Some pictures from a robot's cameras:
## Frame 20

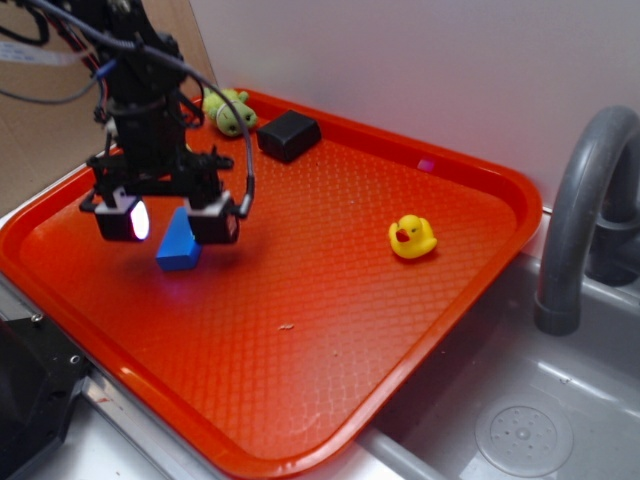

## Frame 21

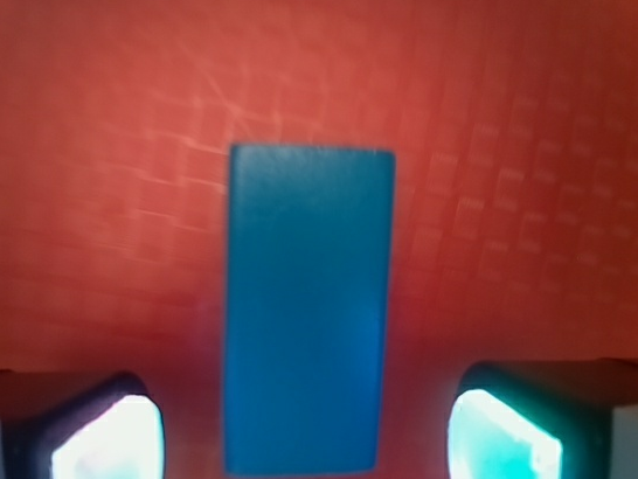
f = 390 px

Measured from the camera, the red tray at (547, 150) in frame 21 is 89 mm away.
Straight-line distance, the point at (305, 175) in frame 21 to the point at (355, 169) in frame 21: 9 mm.
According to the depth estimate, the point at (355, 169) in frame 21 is 67 mm from the camera.
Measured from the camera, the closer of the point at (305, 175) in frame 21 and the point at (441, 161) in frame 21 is the point at (305, 175) in frame 21.
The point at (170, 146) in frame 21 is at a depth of 79 mm.
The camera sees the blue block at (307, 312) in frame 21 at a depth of 66 mm.
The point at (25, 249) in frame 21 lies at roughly 75 mm from the camera.
